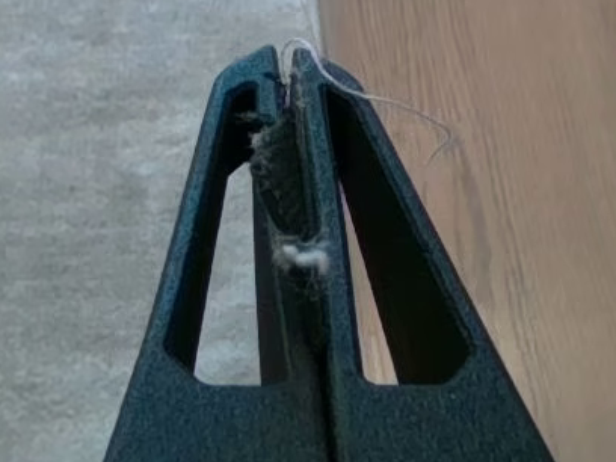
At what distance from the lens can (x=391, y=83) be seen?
2.858 feet

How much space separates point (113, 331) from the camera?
0.755m

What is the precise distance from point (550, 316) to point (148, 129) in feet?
1.186

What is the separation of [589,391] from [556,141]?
0.730 feet

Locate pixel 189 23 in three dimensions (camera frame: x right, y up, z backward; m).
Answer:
(-0.110, 0.192, -0.896)

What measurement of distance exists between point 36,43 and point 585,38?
508 mm

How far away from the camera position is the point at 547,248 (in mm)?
833

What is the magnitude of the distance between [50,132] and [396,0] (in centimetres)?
35.1

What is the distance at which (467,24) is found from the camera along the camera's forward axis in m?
0.932

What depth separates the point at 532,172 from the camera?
0.865 m

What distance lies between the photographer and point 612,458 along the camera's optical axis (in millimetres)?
760

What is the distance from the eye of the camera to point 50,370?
2.414ft

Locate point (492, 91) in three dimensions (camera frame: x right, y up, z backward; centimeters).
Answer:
(16.4, 12.6, -90.0)

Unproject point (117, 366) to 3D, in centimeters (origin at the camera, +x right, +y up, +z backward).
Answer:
(-14.5, -10.1, -74.3)

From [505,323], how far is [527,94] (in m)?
0.224

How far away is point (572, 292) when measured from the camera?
2.683 feet

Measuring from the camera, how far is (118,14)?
0.896m
